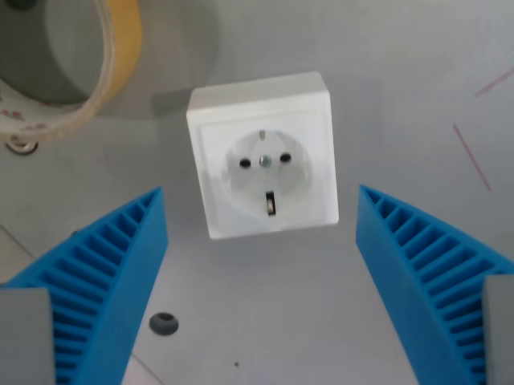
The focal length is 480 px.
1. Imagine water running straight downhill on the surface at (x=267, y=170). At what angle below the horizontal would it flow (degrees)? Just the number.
10
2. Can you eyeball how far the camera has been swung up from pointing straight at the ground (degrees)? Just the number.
23
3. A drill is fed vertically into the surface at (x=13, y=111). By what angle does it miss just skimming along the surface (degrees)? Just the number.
1
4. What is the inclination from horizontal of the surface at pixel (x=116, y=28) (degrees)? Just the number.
89
